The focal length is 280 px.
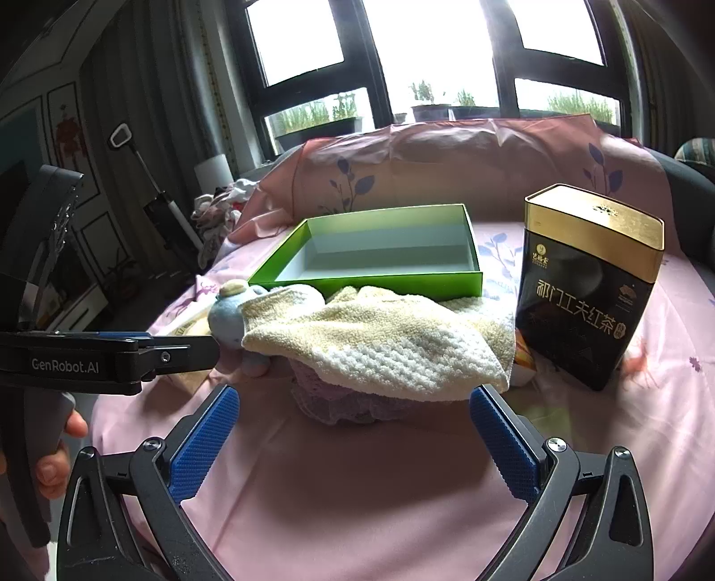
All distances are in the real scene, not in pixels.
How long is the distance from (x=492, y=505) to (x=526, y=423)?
0.116 meters

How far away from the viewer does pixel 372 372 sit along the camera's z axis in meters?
0.158

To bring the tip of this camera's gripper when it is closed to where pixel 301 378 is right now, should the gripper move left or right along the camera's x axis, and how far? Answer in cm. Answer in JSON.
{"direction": "left", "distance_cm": 4.0}

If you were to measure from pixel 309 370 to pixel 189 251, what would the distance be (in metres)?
1.350

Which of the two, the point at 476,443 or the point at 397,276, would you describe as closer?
the point at 476,443

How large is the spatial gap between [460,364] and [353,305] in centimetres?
8.8

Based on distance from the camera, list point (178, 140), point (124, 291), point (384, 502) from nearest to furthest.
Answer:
point (384, 502), point (178, 140), point (124, 291)

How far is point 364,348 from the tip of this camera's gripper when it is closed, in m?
0.039

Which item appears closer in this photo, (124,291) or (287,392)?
(287,392)

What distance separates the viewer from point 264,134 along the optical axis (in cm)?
121.5

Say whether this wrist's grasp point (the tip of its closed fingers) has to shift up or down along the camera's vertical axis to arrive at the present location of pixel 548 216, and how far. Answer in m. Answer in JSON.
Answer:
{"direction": "up", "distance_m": 0.104}

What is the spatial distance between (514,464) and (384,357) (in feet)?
0.343

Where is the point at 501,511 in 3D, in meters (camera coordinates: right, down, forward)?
(0.098, 0.137, 0.126)

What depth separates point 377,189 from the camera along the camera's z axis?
58.5 cm

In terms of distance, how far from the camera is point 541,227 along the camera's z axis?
173 millimetres

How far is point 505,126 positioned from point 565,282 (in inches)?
19.93

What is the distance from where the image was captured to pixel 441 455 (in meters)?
0.177

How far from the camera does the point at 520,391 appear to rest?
201 mm

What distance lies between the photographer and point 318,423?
224 millimetres

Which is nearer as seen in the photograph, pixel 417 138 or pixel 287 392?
pixel 287 392

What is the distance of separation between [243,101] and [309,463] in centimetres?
156.4

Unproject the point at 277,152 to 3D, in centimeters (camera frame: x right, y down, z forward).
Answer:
(-42.3, -84.5, 130.1)

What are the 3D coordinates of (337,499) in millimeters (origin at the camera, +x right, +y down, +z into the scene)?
(-13, 140, 163)

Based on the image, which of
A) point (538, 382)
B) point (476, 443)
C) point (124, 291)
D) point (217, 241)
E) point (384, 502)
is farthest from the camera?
point (124, 291)

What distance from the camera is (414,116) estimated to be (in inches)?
42.00

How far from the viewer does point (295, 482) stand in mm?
179

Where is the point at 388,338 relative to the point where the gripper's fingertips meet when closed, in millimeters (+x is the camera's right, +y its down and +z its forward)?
(20, -16, 44)
